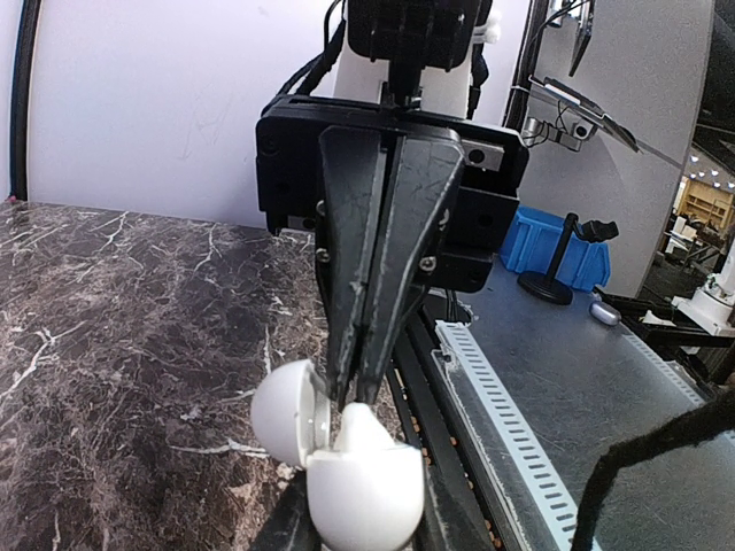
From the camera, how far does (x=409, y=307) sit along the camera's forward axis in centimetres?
13.5

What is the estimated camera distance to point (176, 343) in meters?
0.344

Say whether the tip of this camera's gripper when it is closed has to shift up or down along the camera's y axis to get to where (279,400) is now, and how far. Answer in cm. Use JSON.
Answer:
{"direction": "up", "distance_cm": 2.9}

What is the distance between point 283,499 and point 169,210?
2.480 feet

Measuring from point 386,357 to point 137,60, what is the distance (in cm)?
77.2

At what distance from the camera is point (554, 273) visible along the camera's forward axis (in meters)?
0.667

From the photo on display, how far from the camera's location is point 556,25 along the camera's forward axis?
629mm

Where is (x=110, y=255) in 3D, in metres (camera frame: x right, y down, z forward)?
(-0.340, -0.030, 0.469)

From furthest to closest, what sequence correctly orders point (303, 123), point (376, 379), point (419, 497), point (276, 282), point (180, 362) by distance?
point (276, 282), point (180, 362), point (303, 123), point (376, 379), point (419, 497)

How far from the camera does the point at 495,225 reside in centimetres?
14.9

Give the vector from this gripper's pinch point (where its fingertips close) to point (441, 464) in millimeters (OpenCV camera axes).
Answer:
(63, 92, 187)

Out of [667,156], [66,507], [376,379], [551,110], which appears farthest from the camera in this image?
[667,156]

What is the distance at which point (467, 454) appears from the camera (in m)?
0.291

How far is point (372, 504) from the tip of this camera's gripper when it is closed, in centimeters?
3.2

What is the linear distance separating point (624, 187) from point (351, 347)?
129.2cm

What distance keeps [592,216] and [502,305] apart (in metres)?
0.713

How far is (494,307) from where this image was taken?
566mm

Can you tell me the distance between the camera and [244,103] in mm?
652

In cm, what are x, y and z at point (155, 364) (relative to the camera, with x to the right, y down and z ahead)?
(-17.8, 7.7, 31.0)

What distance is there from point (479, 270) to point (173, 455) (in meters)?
0.231

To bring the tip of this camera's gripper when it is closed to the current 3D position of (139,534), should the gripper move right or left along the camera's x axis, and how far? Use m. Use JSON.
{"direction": "left", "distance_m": 0.130}

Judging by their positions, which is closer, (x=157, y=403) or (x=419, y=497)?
(x=419, y=497)

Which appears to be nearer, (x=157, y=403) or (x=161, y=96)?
(x=157, y=403)

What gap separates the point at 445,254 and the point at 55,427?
0.947 ft

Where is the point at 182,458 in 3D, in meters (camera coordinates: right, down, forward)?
(-0.121, 0.125, 0.233)

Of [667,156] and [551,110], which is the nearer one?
[551,110]

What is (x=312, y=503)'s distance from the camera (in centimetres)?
6.7
